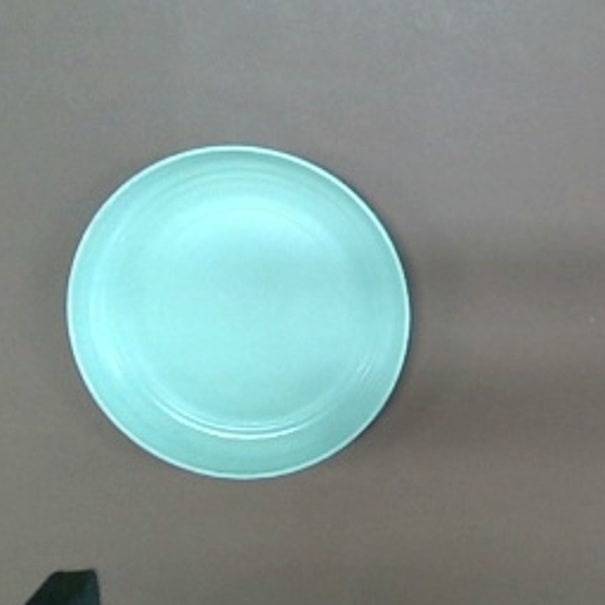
[request] need width of the blue plate
No need to be exact. Tell me briefly.
[reply] The physical width of the blue plate comes out to 20 centimetres.
